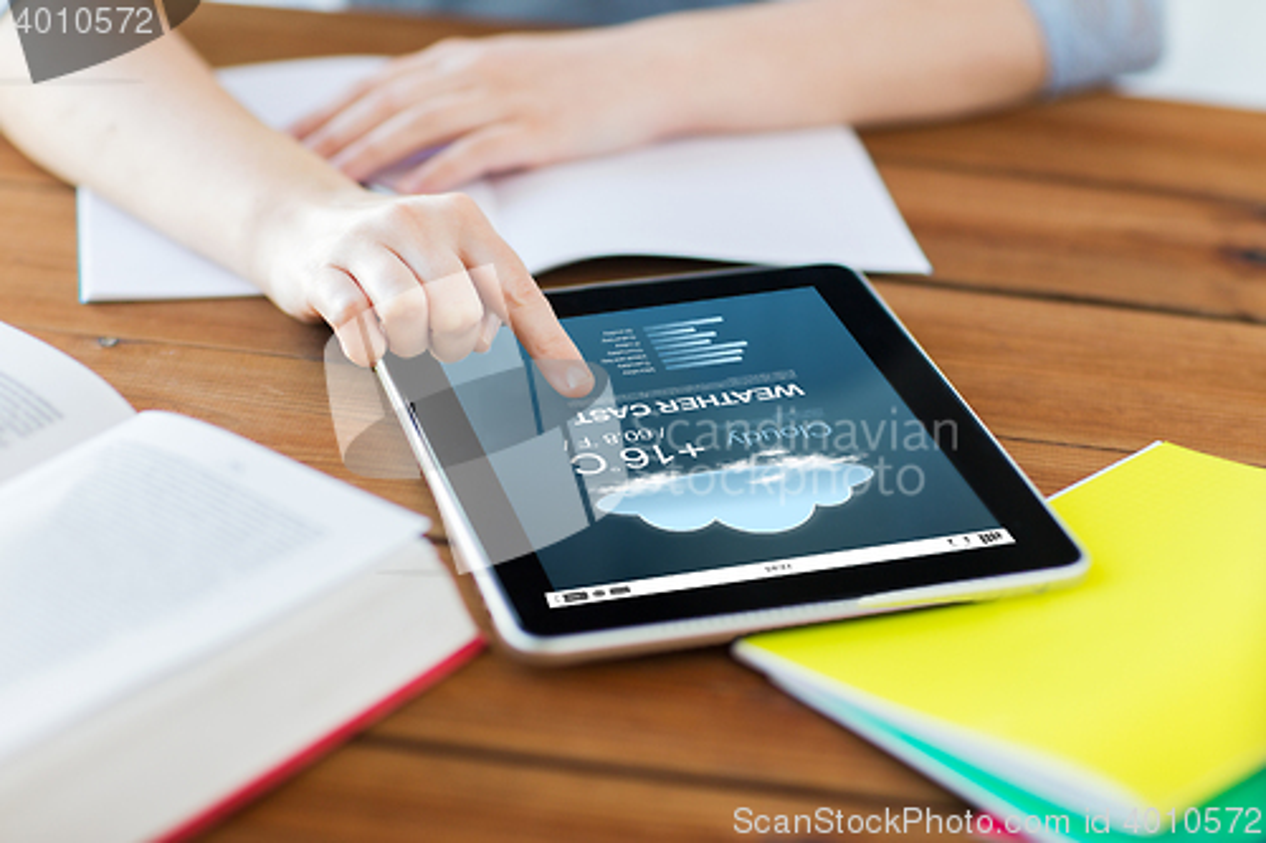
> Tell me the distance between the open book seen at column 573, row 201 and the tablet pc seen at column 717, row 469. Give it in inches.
around 8.4in
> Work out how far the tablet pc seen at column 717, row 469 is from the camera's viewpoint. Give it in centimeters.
around 49.5cm
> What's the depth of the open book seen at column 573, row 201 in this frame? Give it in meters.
around 0.666m
